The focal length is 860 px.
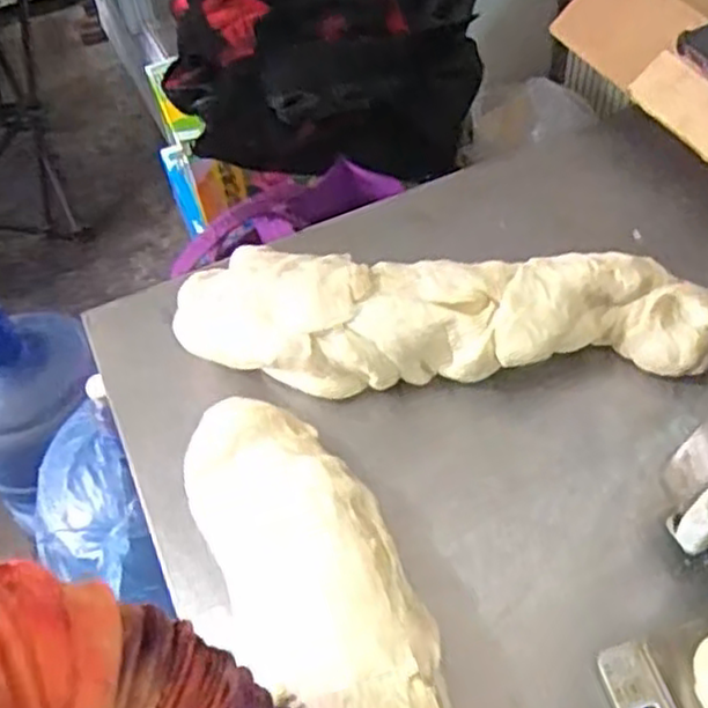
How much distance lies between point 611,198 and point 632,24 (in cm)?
17.2

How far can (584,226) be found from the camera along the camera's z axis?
67.3cm

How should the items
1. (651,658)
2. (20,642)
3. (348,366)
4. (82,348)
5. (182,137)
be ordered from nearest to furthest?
(20,642) < (651,658) < (348,366) < (182,137) < (82,348)

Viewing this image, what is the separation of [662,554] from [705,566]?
0.02 metres

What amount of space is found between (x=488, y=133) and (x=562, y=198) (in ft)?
1.50

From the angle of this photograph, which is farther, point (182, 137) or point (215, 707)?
point (182, 137)

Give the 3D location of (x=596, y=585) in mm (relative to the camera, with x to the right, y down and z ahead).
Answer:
(139, 132, 502)

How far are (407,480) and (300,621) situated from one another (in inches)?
4.99

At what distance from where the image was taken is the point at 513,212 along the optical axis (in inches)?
26.71

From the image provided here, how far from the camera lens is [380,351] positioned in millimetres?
556

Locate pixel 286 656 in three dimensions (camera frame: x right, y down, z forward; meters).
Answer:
(-0.034, 0.151, 0.443)

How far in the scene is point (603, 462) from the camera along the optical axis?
1.807ft

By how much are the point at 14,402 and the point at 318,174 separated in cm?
53.7

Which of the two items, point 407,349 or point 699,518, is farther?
point 407,349

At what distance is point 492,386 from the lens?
58.8 cm

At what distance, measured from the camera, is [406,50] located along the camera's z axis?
0.89 meters

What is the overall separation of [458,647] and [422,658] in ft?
0.19

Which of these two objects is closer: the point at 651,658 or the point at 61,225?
the point at 651,658

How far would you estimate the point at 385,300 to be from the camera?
559 mm

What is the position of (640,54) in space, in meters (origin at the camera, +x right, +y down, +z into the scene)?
(0.247, -0.258, 0.723)

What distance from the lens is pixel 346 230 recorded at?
0.70 meters

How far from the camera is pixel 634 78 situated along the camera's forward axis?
2.371 feet

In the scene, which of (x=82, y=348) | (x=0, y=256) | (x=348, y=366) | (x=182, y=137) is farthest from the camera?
(x=0, y=256)
